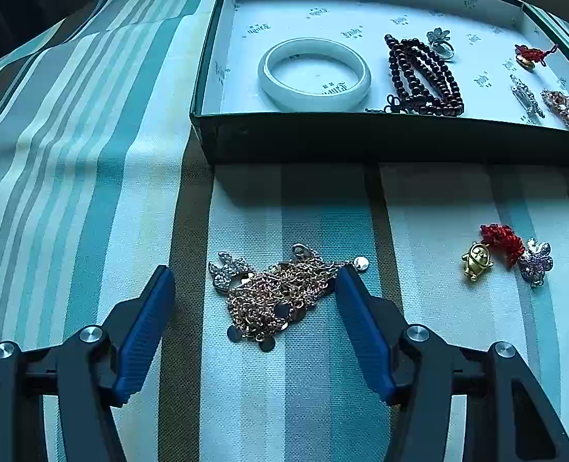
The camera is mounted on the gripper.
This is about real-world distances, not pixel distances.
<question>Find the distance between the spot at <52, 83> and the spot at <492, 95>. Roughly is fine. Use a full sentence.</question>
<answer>Measured in 3D, the distance from the spot at <52, 83> to the spot at <492, 95> is 35 centimeters.</answer>
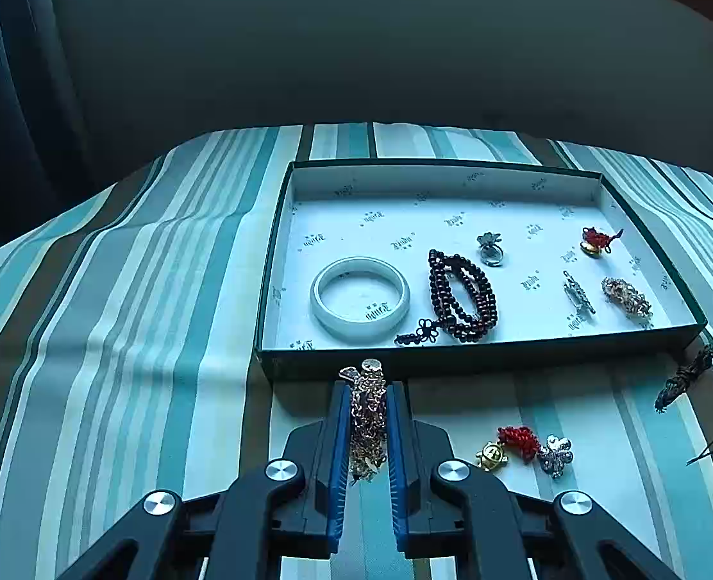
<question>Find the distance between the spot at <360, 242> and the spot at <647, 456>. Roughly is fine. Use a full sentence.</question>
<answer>Measured in 3D, the distance from the spot at <360, 242> to the spot at <647, 456> is 28 centimeters.</answer>
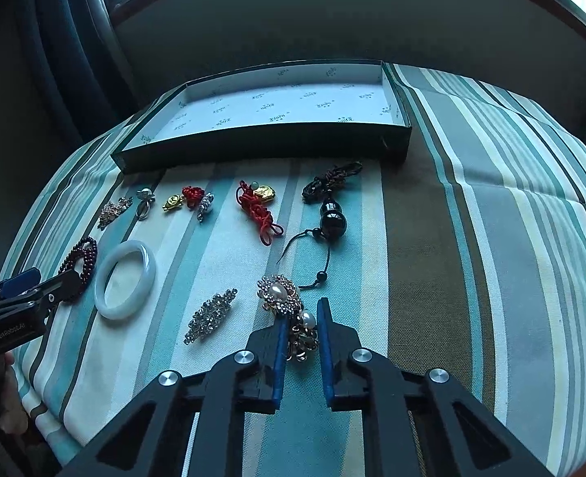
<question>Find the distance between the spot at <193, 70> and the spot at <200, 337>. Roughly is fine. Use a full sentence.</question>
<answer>Measured in 3D, the distance from the spot at <193, 70> to the spot at <200, 337> is 92 centimeters.</answer>
